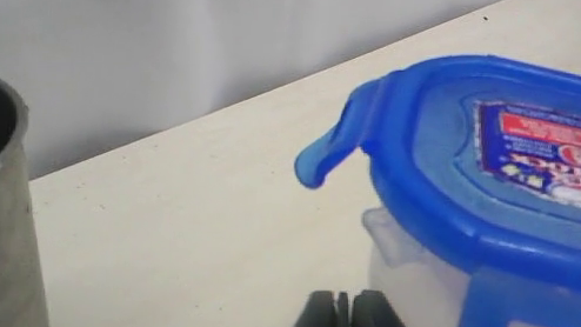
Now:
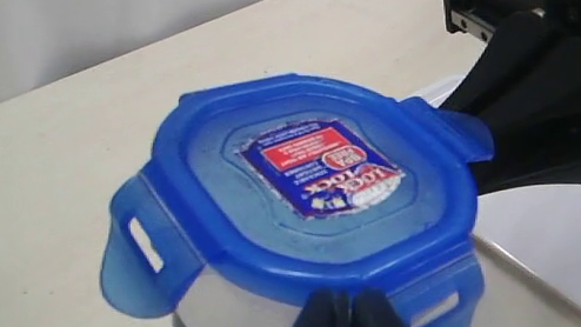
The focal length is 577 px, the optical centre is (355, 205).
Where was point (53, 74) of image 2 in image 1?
[225, 101]
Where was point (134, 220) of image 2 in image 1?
moved
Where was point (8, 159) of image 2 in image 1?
[185, 177]
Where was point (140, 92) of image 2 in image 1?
[303, 119]
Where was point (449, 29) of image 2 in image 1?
out of view
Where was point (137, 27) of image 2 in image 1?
[301, 58]
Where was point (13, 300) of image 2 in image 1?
[186, 313]
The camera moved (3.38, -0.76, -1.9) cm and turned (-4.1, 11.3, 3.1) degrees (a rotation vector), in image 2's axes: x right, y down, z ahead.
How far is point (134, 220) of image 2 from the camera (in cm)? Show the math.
Match in image 1: it moved, so can't triangulate
Depth by eye: about 14.0 cm
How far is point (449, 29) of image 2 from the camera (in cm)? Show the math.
Match in image 1: out of view, so can't triangulate
Depth by eye: about 28.6 cm
